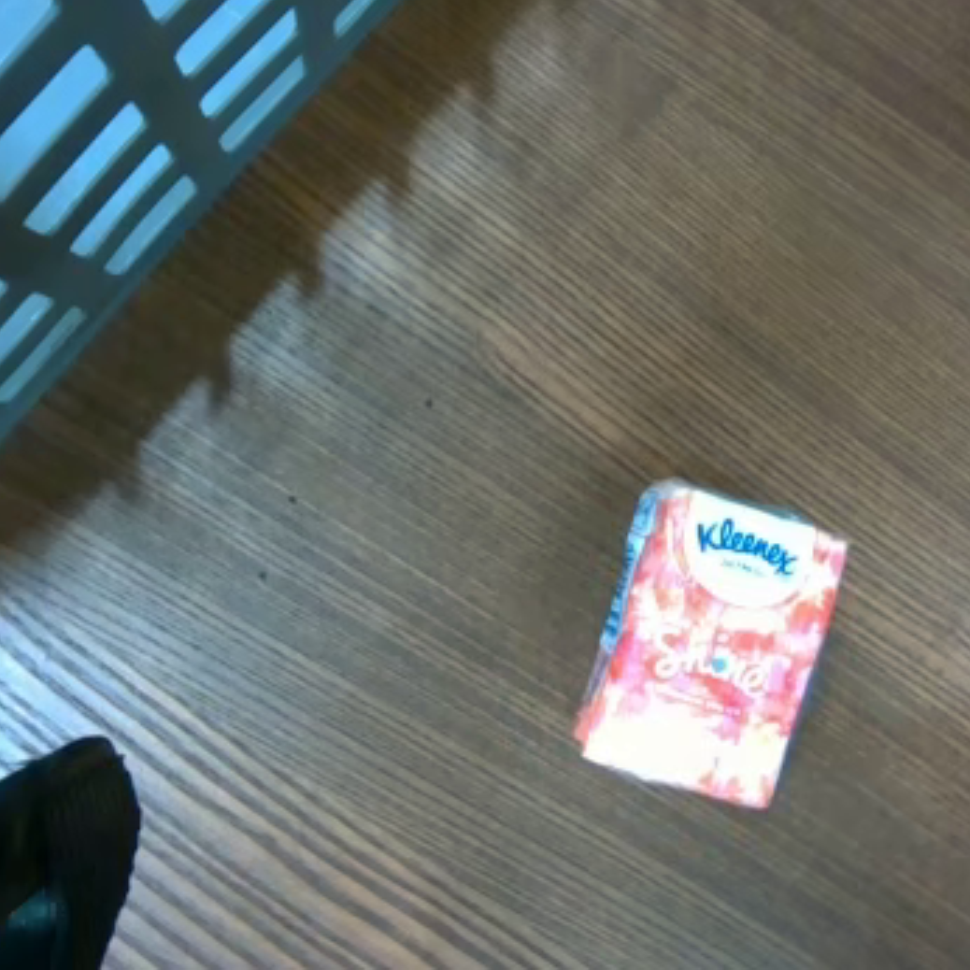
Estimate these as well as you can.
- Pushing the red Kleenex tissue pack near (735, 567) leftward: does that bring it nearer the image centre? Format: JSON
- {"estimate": "yes"}
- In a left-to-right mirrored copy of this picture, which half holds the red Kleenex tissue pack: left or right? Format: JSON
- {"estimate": "left"}
